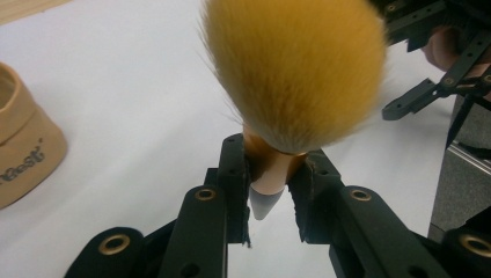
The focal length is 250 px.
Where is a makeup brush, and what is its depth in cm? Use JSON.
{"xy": [297, 49], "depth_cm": 5.5}
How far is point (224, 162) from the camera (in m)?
0.088
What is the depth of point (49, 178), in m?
0.208
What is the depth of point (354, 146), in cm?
28.8
